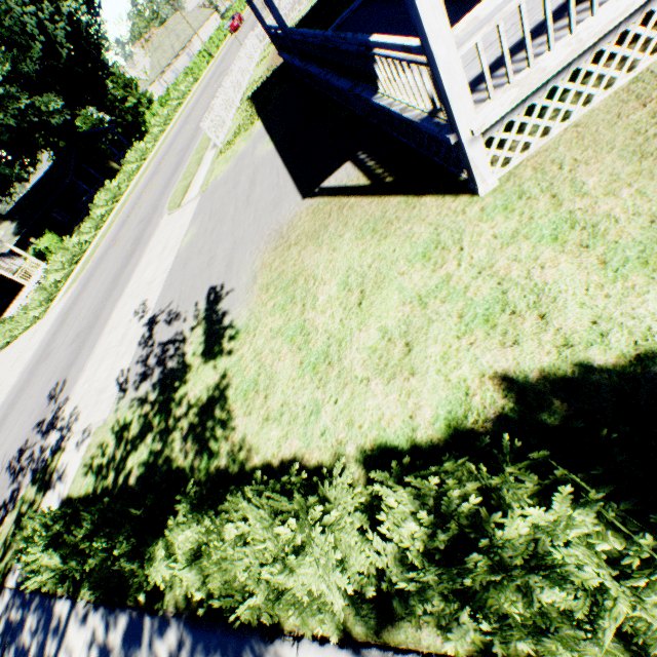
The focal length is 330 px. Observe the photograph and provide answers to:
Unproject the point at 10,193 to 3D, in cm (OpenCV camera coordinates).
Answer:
(-4984, -2118, 5153)

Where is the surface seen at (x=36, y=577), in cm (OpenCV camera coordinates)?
(-487, 415, 548)

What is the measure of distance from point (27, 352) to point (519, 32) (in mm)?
24991

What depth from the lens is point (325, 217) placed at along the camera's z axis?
23.5 feet

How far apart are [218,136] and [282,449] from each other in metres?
17.2

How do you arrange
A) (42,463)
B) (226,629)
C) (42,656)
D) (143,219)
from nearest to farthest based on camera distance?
1. (226,629)
2. (42,656)
3. (42,463)
4. (143,219)

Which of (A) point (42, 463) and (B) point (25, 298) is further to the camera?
(B) point (25, 298)

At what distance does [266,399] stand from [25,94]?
3400 cm

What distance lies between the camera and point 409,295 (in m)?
4.72

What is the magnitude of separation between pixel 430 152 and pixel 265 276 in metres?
4.15

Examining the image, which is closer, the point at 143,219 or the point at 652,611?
the point at 652,611

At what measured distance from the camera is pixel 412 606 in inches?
103

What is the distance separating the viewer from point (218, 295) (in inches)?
328

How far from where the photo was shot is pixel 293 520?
3.19 meters

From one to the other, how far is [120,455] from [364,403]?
6.06 metres

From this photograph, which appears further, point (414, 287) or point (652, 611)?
point (414, 287)

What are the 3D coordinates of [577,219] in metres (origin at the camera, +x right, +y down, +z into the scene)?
(2.90, -1.27, 3.83)

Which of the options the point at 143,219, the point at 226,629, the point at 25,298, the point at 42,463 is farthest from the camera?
the point at 25,298

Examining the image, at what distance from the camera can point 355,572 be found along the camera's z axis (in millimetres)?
3154

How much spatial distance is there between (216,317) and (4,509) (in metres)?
8.61

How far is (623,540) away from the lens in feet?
6.59

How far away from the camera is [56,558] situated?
532cm

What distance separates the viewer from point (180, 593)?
4305mm
